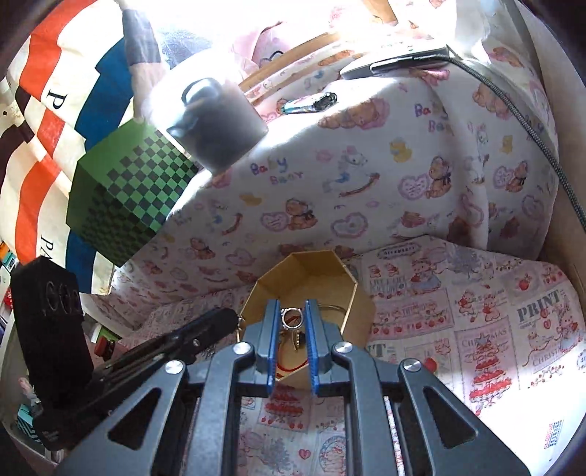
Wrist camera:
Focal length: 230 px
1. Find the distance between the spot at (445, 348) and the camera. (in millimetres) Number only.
126
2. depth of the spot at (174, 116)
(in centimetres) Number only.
15.0
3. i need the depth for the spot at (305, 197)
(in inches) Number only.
7.4
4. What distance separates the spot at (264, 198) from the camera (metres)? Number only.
0.195
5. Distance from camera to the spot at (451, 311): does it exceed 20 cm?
No
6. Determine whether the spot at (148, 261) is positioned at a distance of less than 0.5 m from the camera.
Yes
